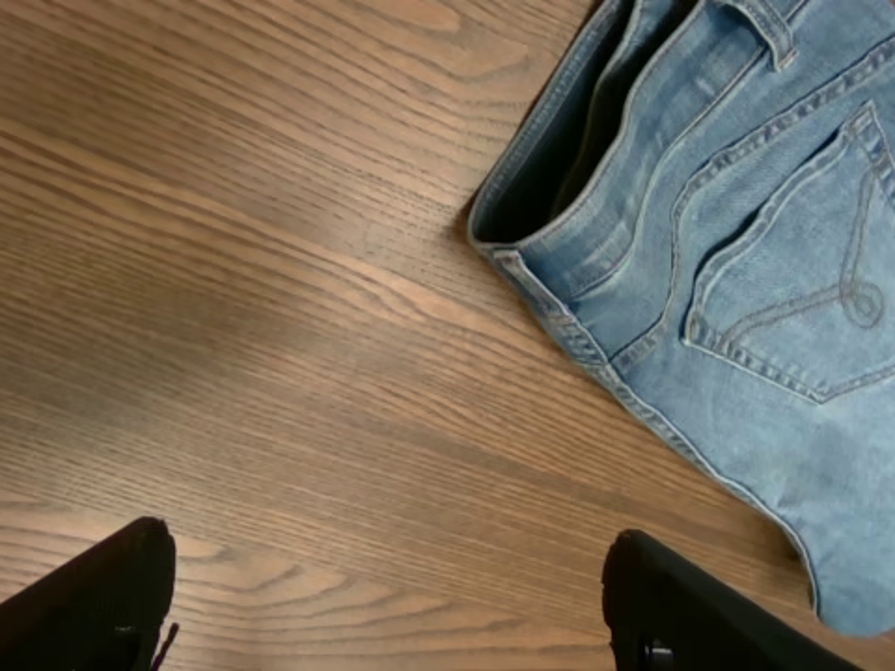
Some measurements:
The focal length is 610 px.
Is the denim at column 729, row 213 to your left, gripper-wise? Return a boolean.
false
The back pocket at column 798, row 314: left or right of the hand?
right
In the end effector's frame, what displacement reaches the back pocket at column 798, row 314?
right: 24.0 centimetres / down: 7.2 centimetres / forward: 25.6 centimetres
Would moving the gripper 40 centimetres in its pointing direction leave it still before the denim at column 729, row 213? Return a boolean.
false
